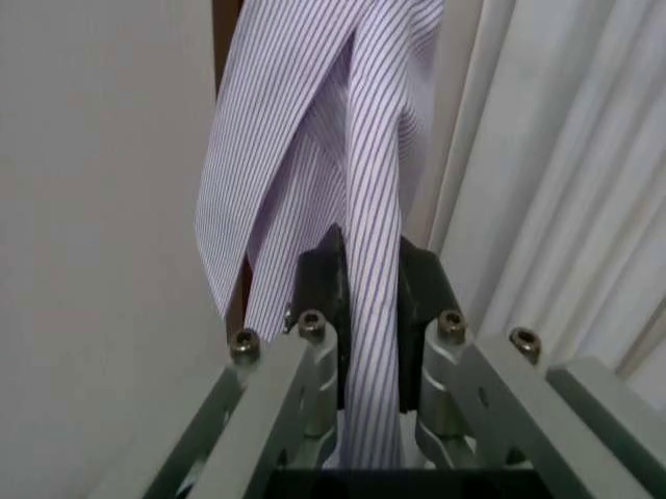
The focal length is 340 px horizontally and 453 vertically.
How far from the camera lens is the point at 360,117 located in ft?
0.39

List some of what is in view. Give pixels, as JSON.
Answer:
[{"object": "shirt", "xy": [302, 134]}]

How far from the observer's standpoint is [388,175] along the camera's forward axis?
0.383 ft

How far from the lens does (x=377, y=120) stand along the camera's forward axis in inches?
4.66
